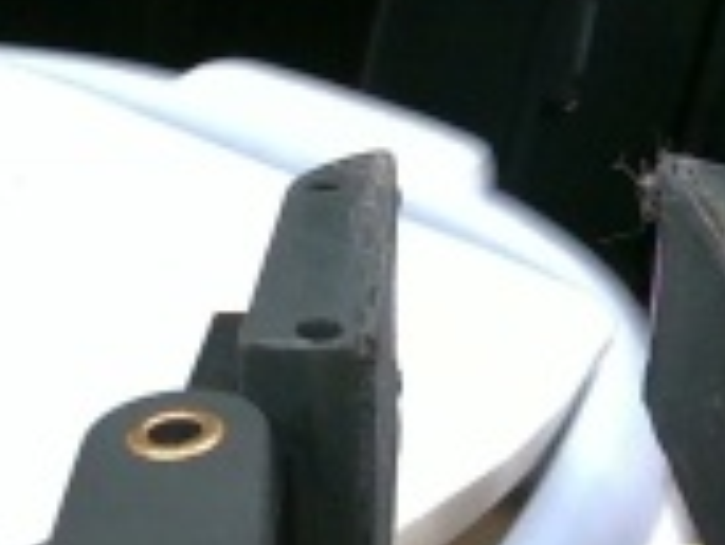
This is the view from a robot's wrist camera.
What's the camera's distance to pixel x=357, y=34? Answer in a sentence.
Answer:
The distance between the lens and pixel x=357, y=34 is 149.0 centimetres.
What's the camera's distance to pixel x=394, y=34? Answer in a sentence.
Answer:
The distance between the lens and pixel x=394, y=34 is 149.2 centimetres.
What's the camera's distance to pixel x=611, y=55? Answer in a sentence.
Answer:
The distance between the lens and pixel x=611, y=55 is 169.4 centimetres.
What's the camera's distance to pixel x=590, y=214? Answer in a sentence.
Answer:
The distance between the lens and pixel x=590, y=214 is 189.1 centimetres.
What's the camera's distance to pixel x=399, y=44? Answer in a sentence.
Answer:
The distance between the lens and pixel x=399, y=44 is 150.9 centimetres.
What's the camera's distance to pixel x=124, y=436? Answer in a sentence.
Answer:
The distance between the lens and pixel x=124, y=436 is 7.1 centimetres.
